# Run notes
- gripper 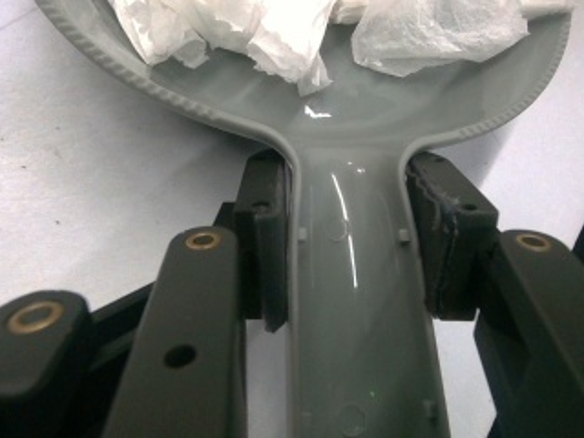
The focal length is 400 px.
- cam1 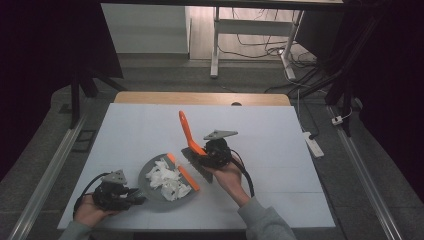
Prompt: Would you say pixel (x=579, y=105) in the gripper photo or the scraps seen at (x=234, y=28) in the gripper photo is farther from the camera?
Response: pixel (x=579, y=105) in the gripper photo

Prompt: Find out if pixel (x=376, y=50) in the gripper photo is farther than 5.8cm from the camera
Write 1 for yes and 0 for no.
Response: 1

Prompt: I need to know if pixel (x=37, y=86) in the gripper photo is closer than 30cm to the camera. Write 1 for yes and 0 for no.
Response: 1

